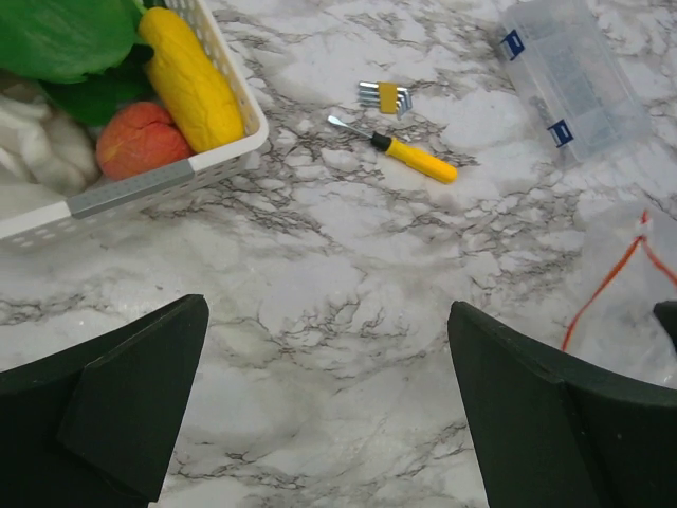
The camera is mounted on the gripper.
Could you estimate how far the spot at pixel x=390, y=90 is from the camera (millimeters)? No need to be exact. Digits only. 441
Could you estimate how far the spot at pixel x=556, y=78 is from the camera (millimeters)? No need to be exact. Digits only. 481
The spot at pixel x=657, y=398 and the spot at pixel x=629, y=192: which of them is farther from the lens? spot at pixel x=629, y=192
